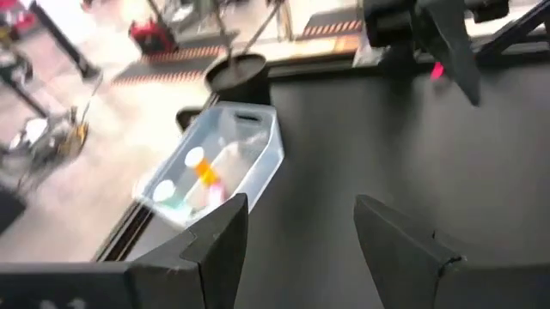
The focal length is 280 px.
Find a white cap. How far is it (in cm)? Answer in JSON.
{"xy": [195, 154], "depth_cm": 41.8}
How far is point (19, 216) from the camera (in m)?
2.049
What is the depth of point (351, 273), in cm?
30.0
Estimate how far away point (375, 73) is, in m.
0.537
